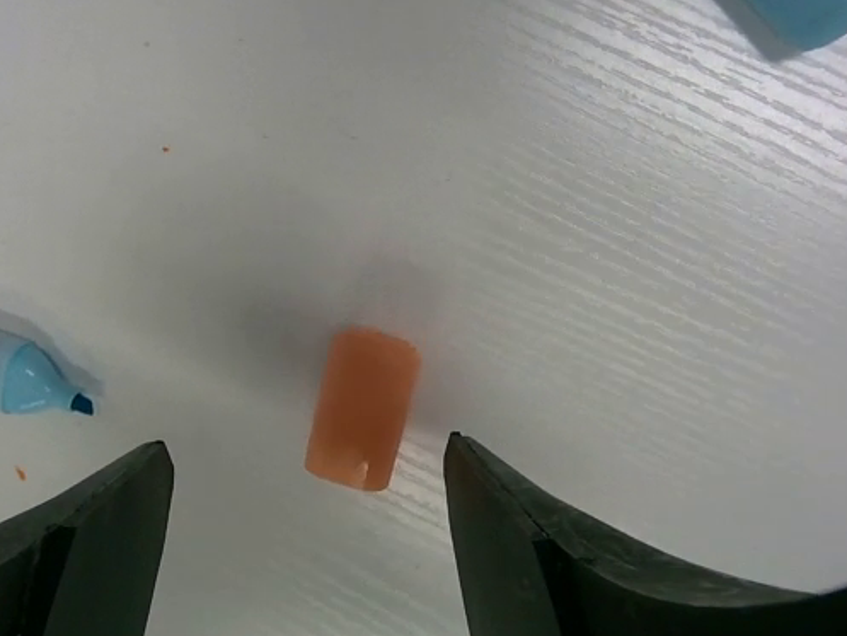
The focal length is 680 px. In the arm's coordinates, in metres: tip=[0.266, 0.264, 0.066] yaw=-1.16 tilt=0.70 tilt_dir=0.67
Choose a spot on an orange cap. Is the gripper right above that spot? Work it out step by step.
Orange cap: at (370, 377)
Spot straight below the gripper: (341, 408)
Offset right in the picture ~ 0.008 m
Offset up in the picture ~ 0.008 m
Picture right, in the arm's axes = (cos(yaw), sin(yaw)) = (cos(-1.16), sin(-1.16)) = (0.399, -0.917)
Picture up, in the arm's axes = (-sin(yaw), cos(yaw)) = (0.917, 0.399)
Move = offset right * picture right + offset up * picture up = 0.008 * (0.399, -0.917) + 0.008 * (0.917, 0.399) = (0.011, -0.004) m
Goal = tip + move = (0.266, 0.264) + (0.011, -0.004) = (0.277, 0.260) m
Distance to move = sqrt(0.011**2 + (-0.004)**2) = 0.012 m
Lined up (within 0.02 m)? 0.012 < 0.02, so yes
